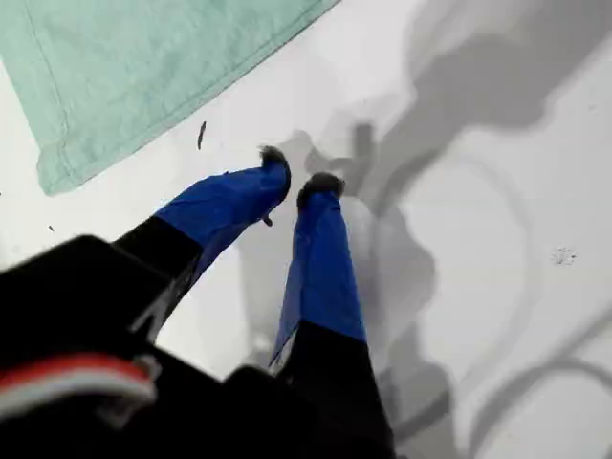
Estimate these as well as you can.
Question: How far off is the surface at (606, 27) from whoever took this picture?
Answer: The camera is 131 millimeters from the surface at (606, 27).

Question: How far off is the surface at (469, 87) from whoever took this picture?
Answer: The camera is 150 millimeters from the surface at (469, 87).

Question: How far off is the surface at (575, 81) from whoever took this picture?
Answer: The camera is 137 millimeters from the surface at (575, 81).

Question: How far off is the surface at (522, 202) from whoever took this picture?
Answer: The camera is 151 millimeters from the surface at (522, 202).

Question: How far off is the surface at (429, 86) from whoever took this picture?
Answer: The camera is 155 millimeters from the surface at (429, 86).

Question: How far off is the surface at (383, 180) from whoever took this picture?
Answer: The camera is 168 millimeters from the surface at (383, 180).

